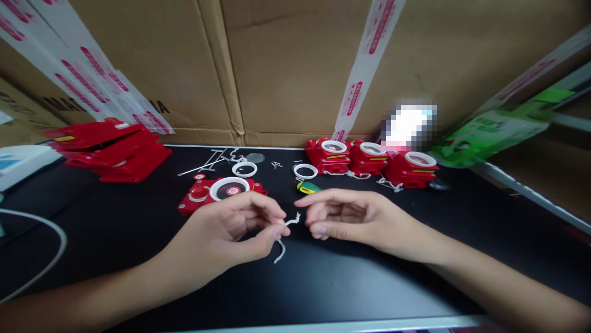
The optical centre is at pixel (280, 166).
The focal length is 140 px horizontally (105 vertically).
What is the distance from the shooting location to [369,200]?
0.521 ft

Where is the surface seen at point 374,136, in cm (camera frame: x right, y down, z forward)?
(25.0, -10.5, 38.5)

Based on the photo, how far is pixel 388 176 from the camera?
325 millimetres

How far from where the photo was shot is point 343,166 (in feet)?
1.09

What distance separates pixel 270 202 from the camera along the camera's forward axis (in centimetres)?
15.0

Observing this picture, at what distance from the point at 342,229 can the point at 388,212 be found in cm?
5.4

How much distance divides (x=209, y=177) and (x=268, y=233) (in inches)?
8.27

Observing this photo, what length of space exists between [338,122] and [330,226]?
12.34 inches

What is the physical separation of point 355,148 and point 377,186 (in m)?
0.12

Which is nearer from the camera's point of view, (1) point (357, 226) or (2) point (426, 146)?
(1) point (357, 226)

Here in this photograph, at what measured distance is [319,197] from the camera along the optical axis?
6.72 inches

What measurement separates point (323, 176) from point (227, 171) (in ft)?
0.71

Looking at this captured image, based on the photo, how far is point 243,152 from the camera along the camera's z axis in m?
0.38

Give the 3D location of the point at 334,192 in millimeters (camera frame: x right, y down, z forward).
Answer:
(63, 41, 170)

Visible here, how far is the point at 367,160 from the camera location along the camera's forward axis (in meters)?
0.31

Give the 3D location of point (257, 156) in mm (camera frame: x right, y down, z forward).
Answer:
(-58, -32, 359)

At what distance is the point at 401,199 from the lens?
0.29m

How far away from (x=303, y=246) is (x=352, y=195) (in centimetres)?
14.4

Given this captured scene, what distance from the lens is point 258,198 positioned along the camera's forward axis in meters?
0.15
